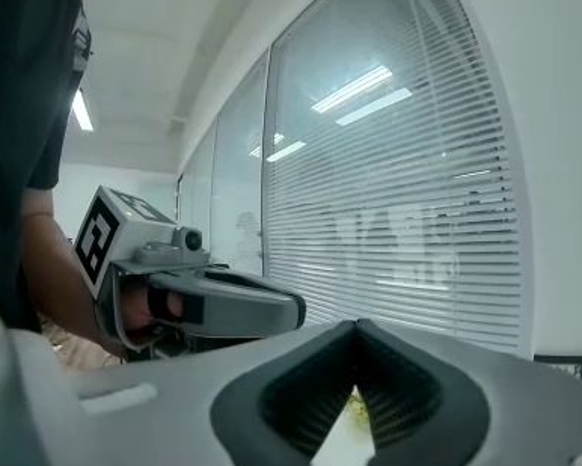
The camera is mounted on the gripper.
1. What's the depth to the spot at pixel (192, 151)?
~324.3 cm.
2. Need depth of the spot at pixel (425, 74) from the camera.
~47.6 cm.
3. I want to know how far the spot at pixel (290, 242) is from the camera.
~105.5 cm.
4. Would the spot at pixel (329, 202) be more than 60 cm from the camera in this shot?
Yes.
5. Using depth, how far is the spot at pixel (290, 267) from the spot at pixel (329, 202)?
~38.5 cm.
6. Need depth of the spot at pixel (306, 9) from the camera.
~95.7 cm.
